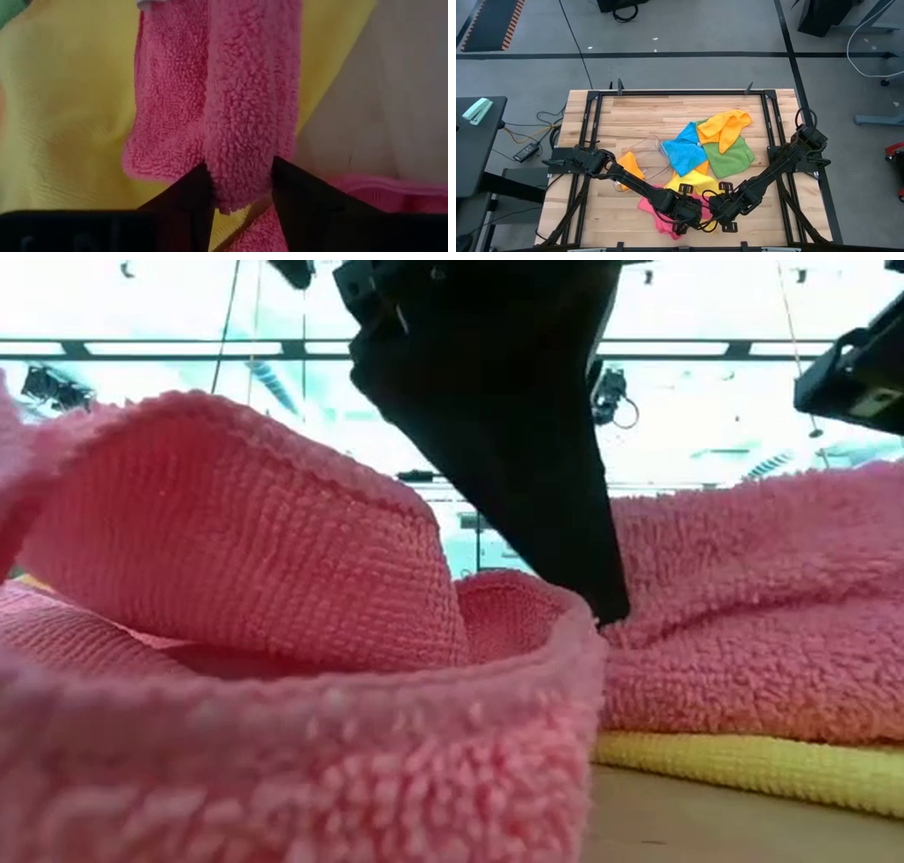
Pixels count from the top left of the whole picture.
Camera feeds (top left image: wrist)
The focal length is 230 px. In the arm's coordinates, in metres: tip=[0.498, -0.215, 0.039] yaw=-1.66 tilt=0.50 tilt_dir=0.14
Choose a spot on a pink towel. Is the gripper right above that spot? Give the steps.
Pink towel: pixel (246, 105)
Where the gripper would land: (246, 167)
Offset right in the image ~ 0.002 m
Offset up in the image ~ 0.025 m
Image right, in the arm's axes = (cos(yaw), sin(yaw)) = (cos(-1.66), sin(-1.66)) = (-0.089, -0.996)
Image up, in the arm's axes = (-sin(yaw), cos(yaw)) = (0.996, -0.089)
Move = offset right * image right + offset up * image up = 0.002 * (-0.089, -0.996) + 0.025 * (0.996, -0.089) = (0.025, -0.004) m
Goal = tip + move = (0.498, -0.215) + (0.025, -0.004) = (0.523, -0.219) m
Distance to move = sqrt(0.025**2 + (-0.004)**2) = 0.025 m
Lined up (within 0.02 m)? 0.025 >= 0.02, so no
